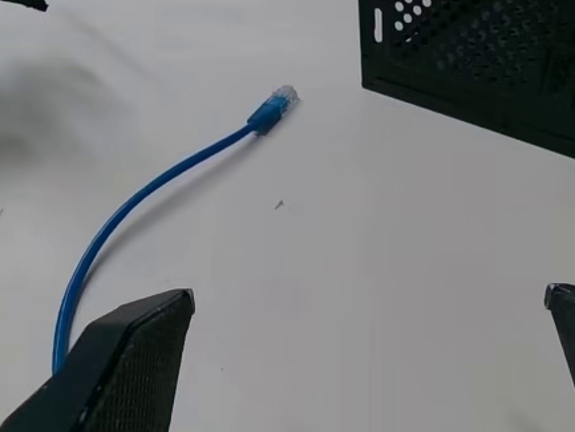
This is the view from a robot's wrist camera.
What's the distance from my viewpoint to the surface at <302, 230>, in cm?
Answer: The surface at <302, 230> sits about 23.9 cm away.
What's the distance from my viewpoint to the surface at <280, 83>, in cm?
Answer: The surface at <280, 83> sits about 32.6 cm away.
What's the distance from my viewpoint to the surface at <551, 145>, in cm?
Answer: The surface at <551, 145> sits about 25.9 cm away.
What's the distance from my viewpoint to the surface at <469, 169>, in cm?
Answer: The surface at <469, 169> sits about 26.0 cm away.
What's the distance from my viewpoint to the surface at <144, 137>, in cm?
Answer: The surface at <144, 137> sits about 30.4 cm away.
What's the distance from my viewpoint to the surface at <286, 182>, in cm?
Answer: The surface at <286, 182> sits about 26.4 cm away.
